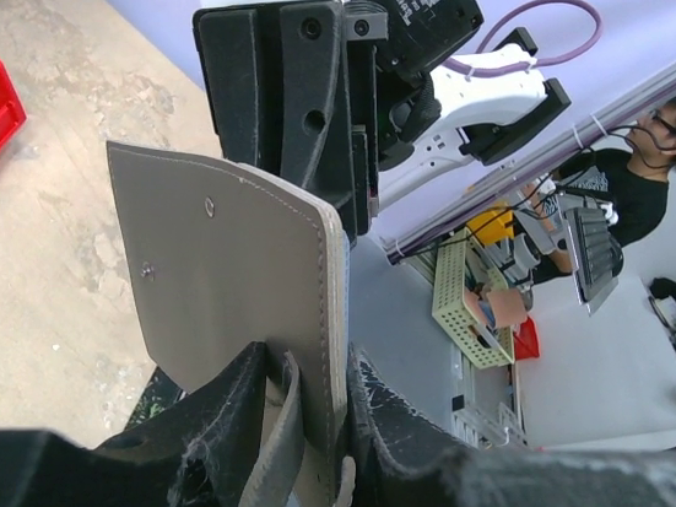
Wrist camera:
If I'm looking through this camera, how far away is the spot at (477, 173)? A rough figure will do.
91 cm

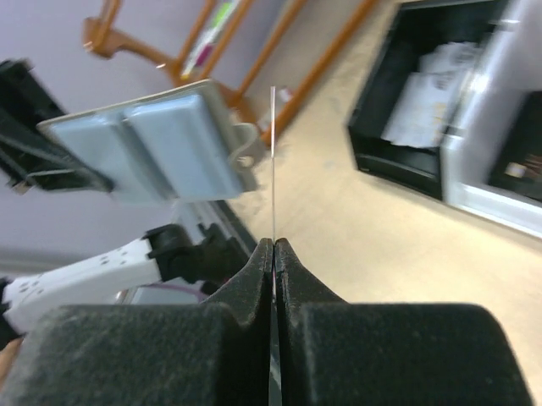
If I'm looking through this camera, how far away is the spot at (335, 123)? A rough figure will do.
49 cm

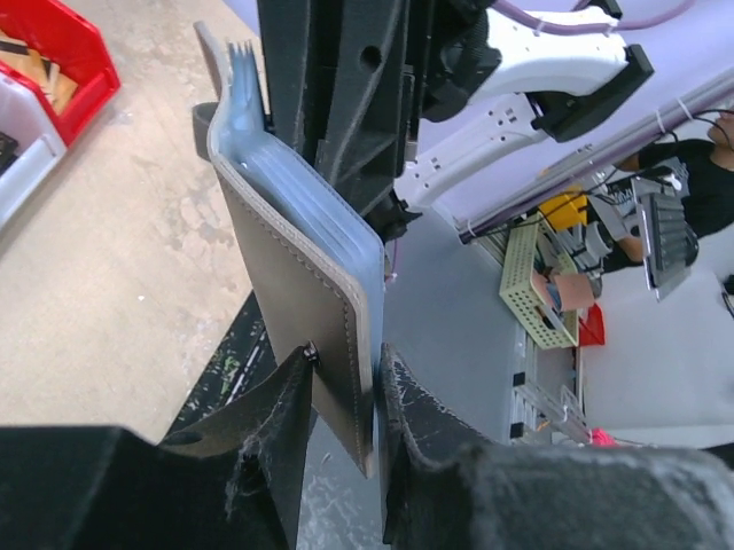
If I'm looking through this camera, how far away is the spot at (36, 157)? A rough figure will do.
41 cm

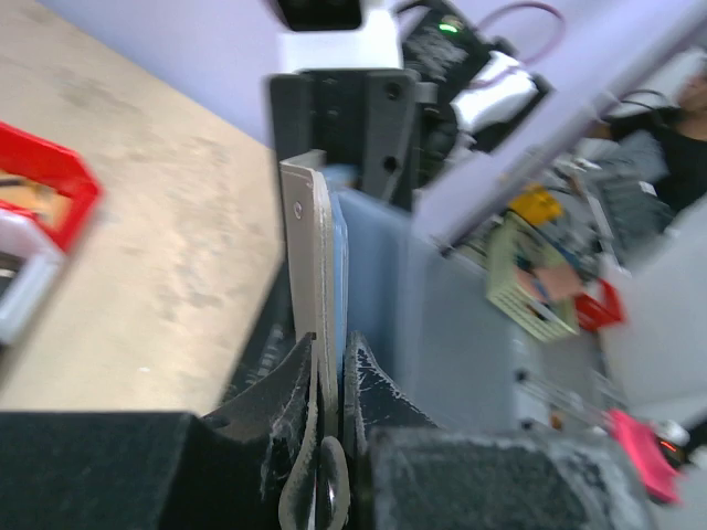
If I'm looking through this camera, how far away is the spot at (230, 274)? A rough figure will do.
66 cm

